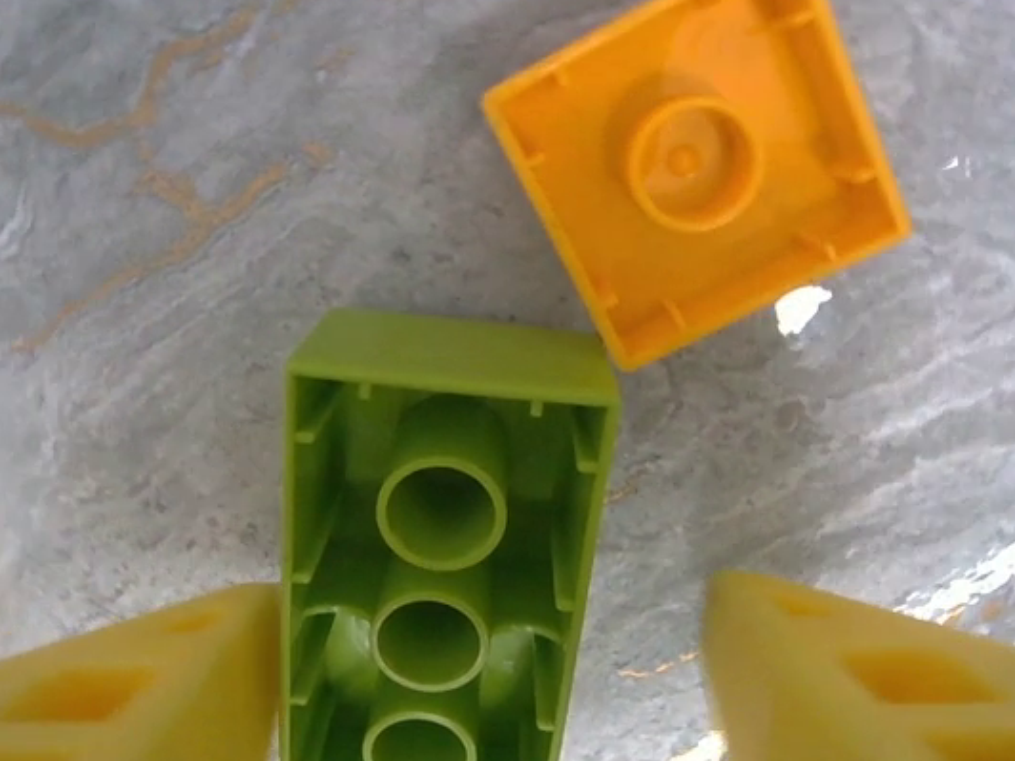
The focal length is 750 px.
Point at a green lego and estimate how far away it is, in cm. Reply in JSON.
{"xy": [449, 443], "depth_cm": 7.5}
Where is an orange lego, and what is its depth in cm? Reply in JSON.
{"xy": [695, 149], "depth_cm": 7.5}
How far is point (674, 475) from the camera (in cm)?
9.7
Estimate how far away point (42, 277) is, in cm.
9.1
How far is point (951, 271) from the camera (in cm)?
8.7
